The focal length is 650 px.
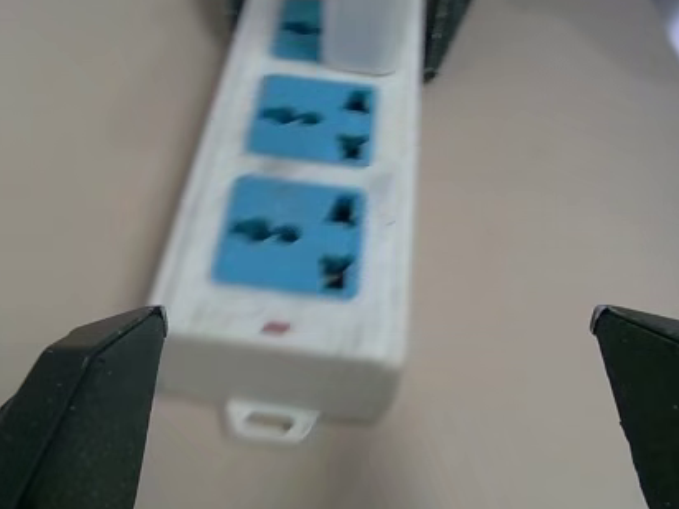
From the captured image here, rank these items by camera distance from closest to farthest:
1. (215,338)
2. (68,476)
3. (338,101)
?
(68,476)
(215,338)
(338,101)

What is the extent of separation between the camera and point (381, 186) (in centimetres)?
16.9

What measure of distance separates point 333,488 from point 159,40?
0.590 ft

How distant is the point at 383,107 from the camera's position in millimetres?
187

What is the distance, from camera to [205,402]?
16.2 cm

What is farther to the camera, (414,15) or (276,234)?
(414,15)

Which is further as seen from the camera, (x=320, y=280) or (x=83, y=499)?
(x=320, y=280)

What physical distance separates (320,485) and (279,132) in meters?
0.092

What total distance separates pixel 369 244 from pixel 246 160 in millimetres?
41

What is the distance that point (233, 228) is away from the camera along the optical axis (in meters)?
0.159

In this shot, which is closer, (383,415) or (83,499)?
(83,499)

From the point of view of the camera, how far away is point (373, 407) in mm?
155

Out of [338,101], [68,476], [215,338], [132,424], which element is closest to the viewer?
[68,476]

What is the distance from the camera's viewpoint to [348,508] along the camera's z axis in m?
0.152

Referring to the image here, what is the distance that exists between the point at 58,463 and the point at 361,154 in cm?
12.7

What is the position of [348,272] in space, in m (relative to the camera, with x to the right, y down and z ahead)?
(0.002, 0.004, 0.152)

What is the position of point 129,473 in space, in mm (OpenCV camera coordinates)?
(-28, 29, 84)

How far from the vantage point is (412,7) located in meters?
0.214

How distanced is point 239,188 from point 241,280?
28 mm

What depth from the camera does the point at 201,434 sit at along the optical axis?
16.1 cm

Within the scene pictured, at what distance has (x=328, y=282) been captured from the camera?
15.2 centimetres

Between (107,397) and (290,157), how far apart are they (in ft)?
0.347

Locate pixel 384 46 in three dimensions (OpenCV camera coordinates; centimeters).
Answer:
(1.3, -5.9, 18.7)
